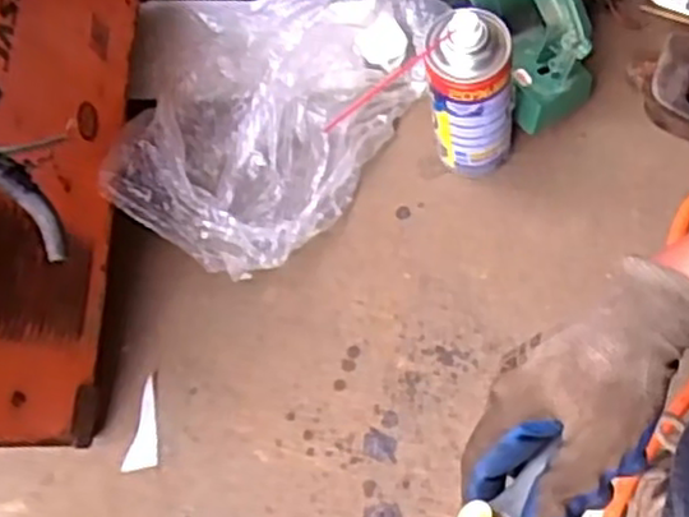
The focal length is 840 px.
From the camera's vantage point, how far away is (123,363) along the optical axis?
72.0 centimetres

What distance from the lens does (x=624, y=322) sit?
15.52 inches

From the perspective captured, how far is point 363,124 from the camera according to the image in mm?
734

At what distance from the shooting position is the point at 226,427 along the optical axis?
68.5cm

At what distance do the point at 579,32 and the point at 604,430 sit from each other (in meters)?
0.372

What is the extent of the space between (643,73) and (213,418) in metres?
0.455

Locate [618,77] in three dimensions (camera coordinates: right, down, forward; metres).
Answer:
(0.246, -0.163, 0.720)

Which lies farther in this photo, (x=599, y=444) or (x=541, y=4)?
(x=541, y=4)

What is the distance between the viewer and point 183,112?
2.401ft

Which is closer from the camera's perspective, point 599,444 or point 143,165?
point 599,444

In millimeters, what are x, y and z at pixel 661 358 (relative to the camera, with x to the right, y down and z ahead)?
(149, 47, 383)

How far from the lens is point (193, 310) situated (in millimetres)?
727

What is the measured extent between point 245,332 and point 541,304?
0.790 feet

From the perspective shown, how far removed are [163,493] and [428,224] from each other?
0.289 meters

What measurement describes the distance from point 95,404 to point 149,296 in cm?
9.5

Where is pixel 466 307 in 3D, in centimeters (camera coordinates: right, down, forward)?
(10.1, 3.9, 68.4)

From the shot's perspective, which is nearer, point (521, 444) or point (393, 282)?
point (521, 444)

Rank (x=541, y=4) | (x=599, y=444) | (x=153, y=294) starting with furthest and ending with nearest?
(x=153, y=294)
(x=541, y=4)
(x=599, y=444)

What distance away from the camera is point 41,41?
617 millimetres

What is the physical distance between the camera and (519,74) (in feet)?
2.253

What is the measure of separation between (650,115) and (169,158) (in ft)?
1.321

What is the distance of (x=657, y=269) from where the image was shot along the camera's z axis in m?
0.389

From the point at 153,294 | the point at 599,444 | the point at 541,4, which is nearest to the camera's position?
the point at 599,444
